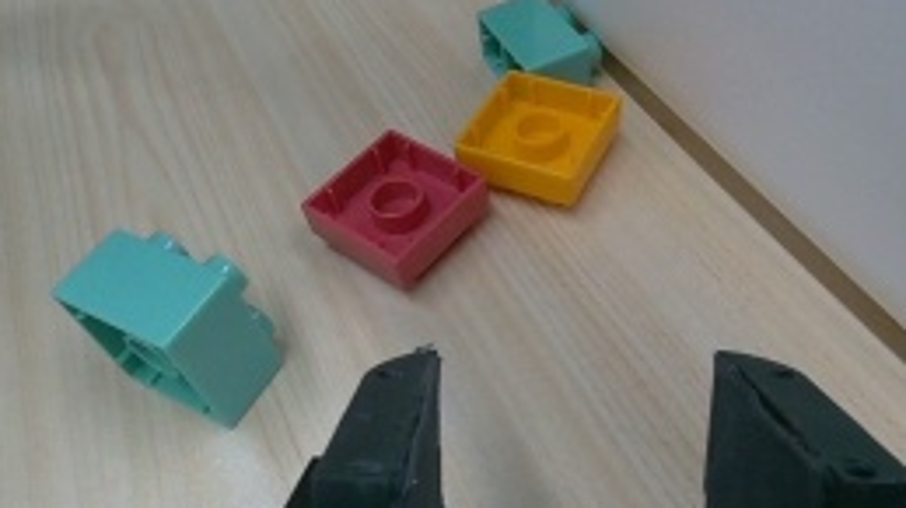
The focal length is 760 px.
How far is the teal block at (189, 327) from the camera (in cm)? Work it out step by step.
Physical size ≈ 4.3 cm
Edge pixels: (104, 243), (258, 396)
Apparent size = sqrt((258 - 104)^2 + (396 - 243)^2) = 217 px
Depth = focal length * physical size / apparent size = 760 * 4.3 / 217 = 15.1 cm
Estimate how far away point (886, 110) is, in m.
0.128
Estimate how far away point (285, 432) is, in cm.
16.1
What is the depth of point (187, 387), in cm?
16.3
